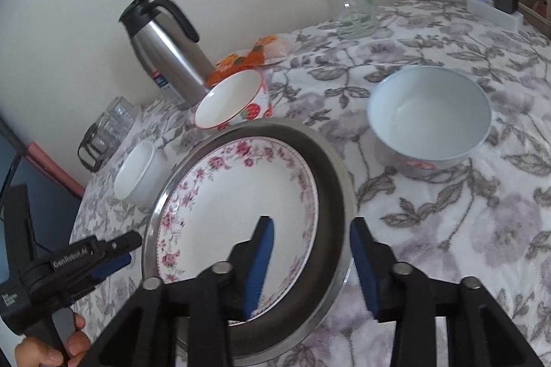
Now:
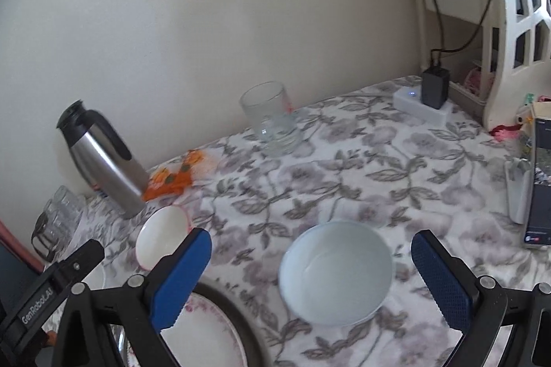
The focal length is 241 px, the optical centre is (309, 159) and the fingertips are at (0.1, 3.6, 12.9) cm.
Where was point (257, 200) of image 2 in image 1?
[335, 67]
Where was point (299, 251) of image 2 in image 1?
[390, 91]
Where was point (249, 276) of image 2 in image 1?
[324, 134]
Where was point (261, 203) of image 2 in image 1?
[340, 68]
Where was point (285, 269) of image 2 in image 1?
[374, 106]
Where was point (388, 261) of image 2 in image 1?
[484, 107]
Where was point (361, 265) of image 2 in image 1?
[454, 114]
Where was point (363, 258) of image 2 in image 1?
[456, 106]
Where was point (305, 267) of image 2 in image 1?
[397, 107]
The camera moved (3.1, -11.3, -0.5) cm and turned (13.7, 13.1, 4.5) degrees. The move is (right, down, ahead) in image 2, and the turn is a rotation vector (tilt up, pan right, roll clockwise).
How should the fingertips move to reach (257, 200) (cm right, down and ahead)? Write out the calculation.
In image 1: (335, 67)
Lens distortion: too large to triangulate
Depth ~ 35.6 cm
Right of the camera ~ -7.9 cm
Down from the camera ~ 6.3 cm
Offset = (right, down, depth) - fingertips = (-7.9, 6.3, 35.6) - (0.1, 3.6, 12.9) = (-8.0, 2.7, 22.7) cm
Between the fingers? no
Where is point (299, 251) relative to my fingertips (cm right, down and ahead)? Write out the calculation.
In image 1: (390, 91)
Lens distortion: too large to triangulate
Depth ~ 24.4 cm
Right of the camera ~ -1.0 cm
Down from the camera ~ 9.8 cm
Offset = (right, down, depth) - fingertips = (-1.0, 9.8, 24.4) - (0.1, 3.6, 12.9) = (-1.1, 6.2, 11.5) cm
Between the fingers? no
